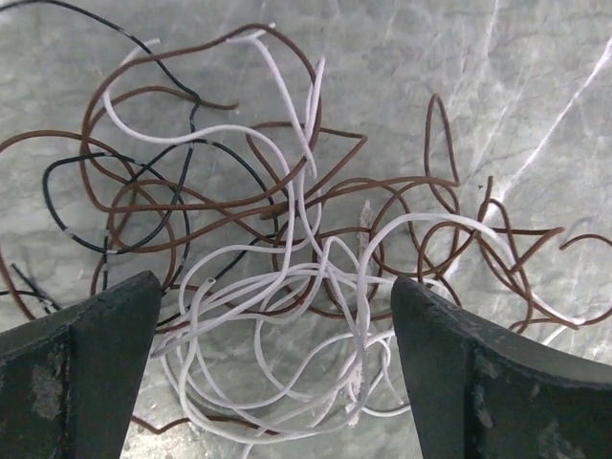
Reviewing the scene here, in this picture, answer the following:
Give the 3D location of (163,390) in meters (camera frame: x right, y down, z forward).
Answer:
(-0.061, 0.068, 0.172)

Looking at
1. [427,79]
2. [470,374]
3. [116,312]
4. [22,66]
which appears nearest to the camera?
[470,374]

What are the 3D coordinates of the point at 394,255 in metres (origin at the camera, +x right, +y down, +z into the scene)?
(0.040, 0.012, 0.191)

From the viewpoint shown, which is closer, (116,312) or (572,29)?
(116,312)

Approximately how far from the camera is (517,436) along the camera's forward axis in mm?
68

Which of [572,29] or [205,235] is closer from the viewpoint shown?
[205,235]

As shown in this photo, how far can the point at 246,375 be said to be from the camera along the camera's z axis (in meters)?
0.180

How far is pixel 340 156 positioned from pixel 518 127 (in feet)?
0.294

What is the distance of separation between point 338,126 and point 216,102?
0.053 m

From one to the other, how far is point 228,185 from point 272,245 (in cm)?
3.2

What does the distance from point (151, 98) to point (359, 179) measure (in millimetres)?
93

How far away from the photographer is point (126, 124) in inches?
6.36

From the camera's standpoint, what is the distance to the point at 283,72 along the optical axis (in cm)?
17.3

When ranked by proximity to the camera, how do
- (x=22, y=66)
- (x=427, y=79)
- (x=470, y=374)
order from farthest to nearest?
(x=427, y=79), (x=22, y=66), (x=470, y=374)

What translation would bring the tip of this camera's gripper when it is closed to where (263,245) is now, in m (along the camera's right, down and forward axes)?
(-0.007, -0.012, 0.029)

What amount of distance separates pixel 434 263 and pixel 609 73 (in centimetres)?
13.0

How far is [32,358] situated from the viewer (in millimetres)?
74

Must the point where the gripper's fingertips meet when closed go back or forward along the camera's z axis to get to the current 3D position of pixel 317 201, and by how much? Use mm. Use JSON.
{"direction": "forward", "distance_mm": 31}

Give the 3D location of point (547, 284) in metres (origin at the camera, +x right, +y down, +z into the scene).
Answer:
(0.121, 0.028, 0.210)

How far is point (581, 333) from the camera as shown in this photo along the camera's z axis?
21.7cm

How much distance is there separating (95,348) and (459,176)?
6.50 inches

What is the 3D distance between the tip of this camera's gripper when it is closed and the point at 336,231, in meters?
0.045

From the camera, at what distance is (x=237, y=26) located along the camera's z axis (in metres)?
0.168

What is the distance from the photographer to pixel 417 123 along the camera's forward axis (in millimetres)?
188

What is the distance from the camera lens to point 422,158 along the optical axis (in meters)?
0.190

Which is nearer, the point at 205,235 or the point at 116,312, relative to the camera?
the point at 116,312

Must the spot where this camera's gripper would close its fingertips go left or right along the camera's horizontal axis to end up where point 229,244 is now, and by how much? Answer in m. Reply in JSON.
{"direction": "left", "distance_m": 0.021}
